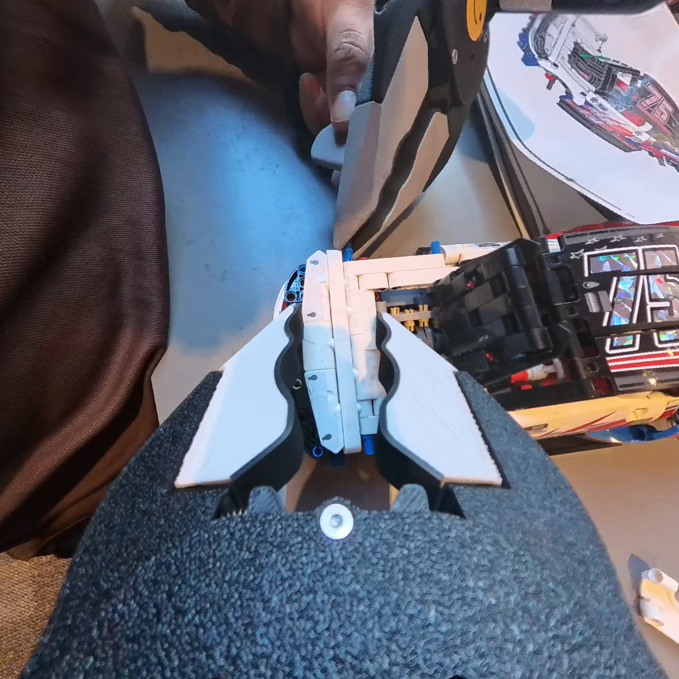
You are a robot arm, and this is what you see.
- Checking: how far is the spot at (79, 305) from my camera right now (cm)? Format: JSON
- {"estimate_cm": 15.1}
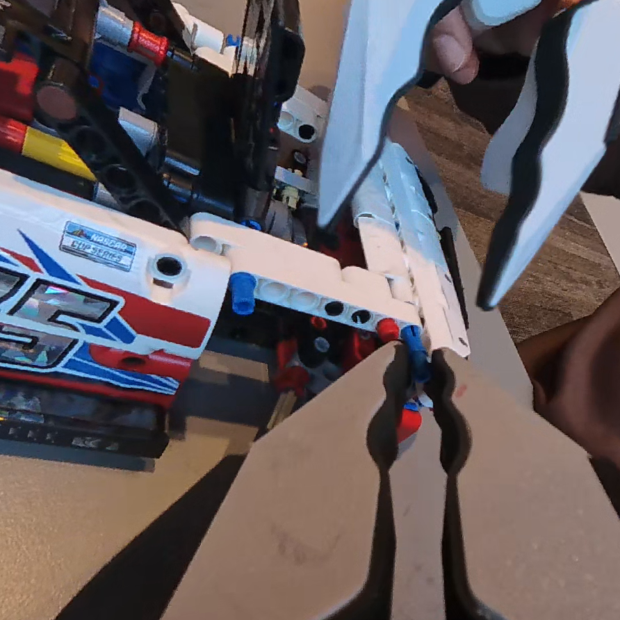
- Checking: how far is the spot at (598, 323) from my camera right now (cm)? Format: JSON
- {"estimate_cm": 28.2}
